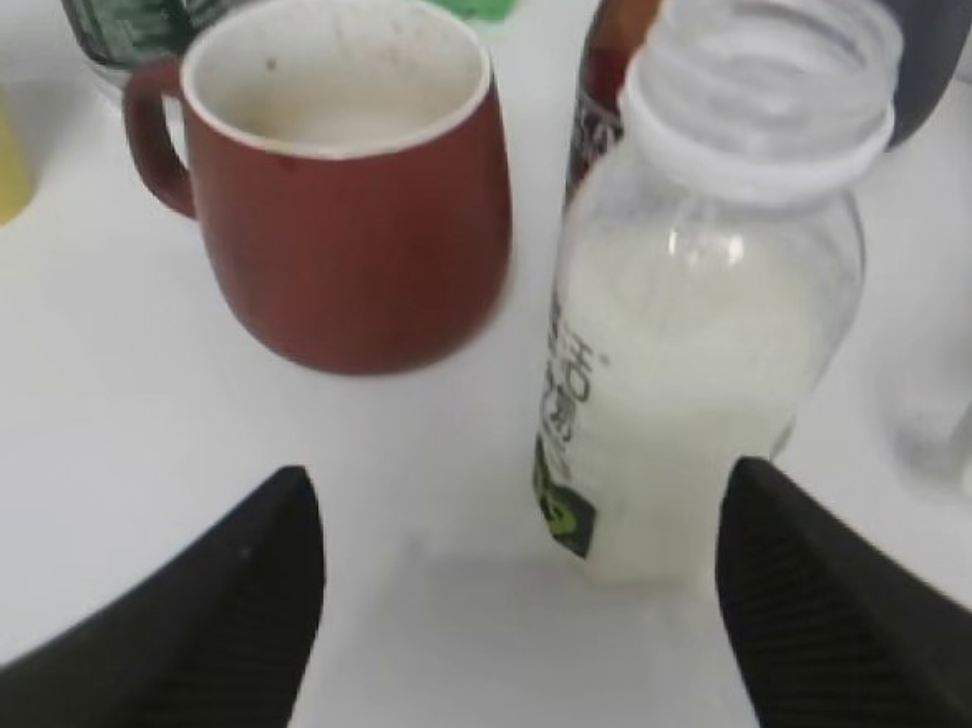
The displacement from the fingertips to the yellow cup near <17, 183> in the end-effector frame is 16.7 centimeters to the left, 1.4 centimeters up and 17.9 centimeters forward.
The milk near <690, 342> is located 4.1 centimeters from the end effector's fingertips.
The along-axis distance from the fingertips to the bottle near <709, 267> works out to 2.1 centimeters.
Relative to the gripper, the bottle near <709, 267> is on the right.
For the jaws to point directly at the bottle near <709, 267>, the camera frame direction is up.
